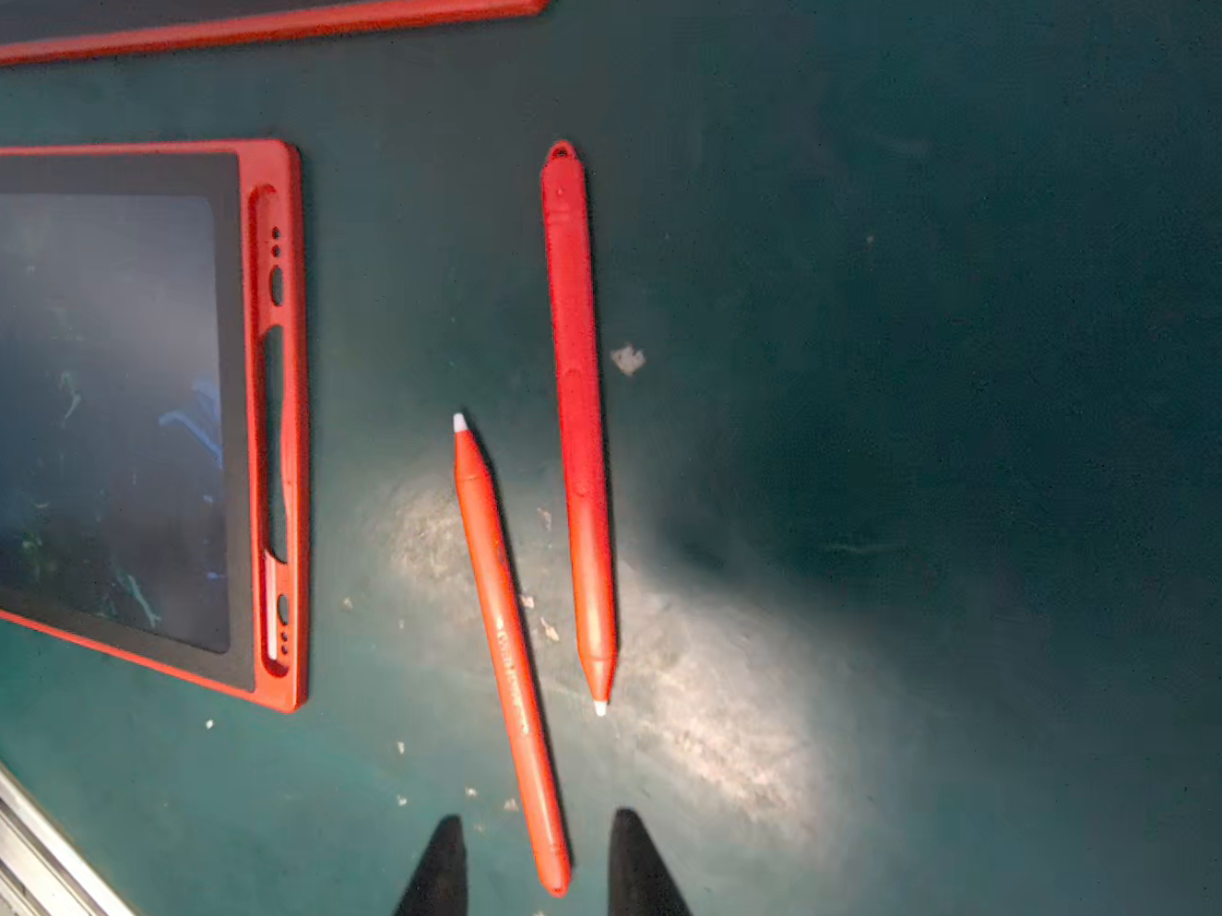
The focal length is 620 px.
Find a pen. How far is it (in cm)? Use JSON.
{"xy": [477, 495], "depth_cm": 14.6}
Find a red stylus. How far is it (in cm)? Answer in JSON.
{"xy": [563, 176], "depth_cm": 12.7}
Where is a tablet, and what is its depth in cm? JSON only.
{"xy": [53, 303], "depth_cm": 18.6}
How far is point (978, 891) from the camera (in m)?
0.128
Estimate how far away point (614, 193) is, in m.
0.127
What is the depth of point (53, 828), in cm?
24.5
